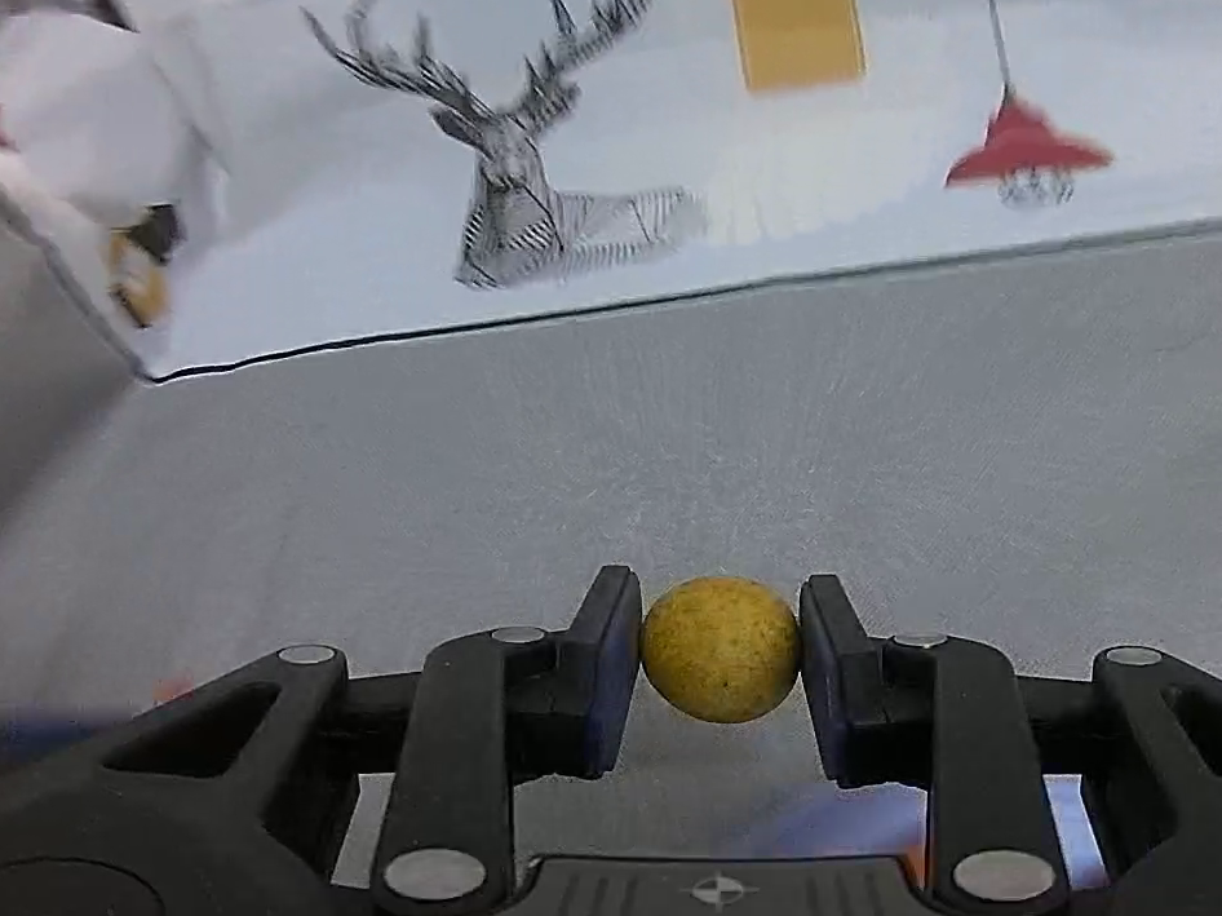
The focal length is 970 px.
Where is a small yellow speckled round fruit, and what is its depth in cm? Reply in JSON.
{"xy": [720, 653], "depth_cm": 12.2}
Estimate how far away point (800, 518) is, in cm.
32.4
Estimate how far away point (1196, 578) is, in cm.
27.2
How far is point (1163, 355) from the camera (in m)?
0.340
